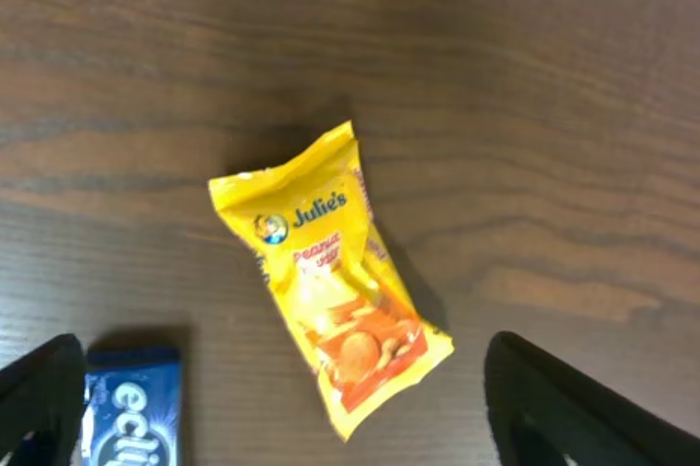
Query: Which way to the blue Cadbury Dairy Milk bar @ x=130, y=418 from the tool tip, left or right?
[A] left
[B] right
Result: A
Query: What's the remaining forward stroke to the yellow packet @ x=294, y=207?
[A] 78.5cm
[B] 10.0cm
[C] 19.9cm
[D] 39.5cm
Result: B
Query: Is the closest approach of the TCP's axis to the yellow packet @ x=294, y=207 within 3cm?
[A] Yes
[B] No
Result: A
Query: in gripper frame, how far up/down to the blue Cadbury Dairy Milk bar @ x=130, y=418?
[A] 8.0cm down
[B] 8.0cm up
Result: A
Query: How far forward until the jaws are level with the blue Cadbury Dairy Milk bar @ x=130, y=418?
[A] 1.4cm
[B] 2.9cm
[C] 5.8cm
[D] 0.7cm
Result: C
